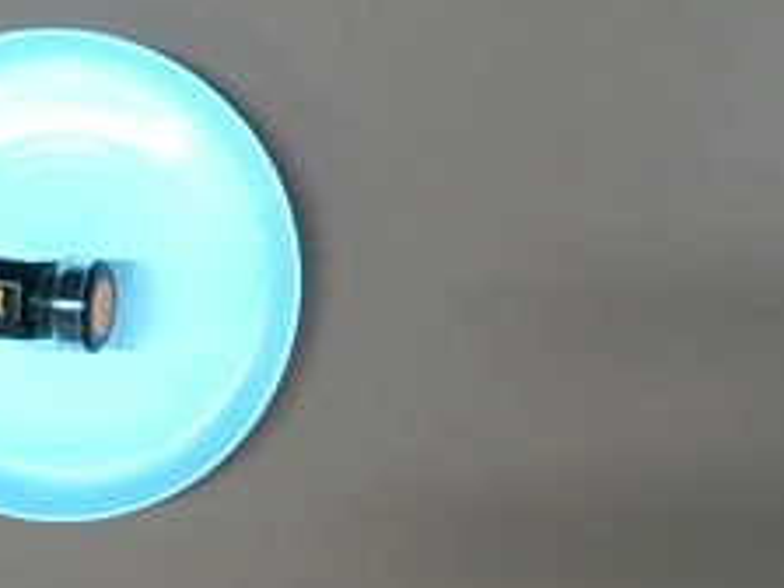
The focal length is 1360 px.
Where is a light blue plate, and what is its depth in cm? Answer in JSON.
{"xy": [50, 141], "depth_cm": 52.0}
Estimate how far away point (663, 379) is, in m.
0.53
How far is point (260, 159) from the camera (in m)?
0.51
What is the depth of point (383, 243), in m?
0.53
